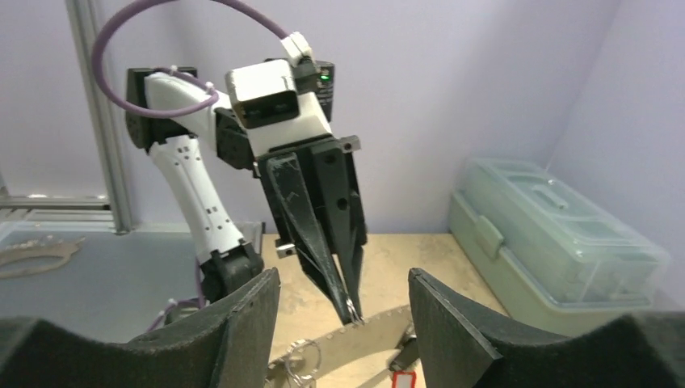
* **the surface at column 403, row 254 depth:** 84.2 cm
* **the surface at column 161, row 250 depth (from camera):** 73.7 cm
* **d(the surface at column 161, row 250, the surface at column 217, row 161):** 22.3 cm
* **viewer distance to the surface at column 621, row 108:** 74.4 cm
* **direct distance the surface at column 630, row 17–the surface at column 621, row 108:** 19.2 cm
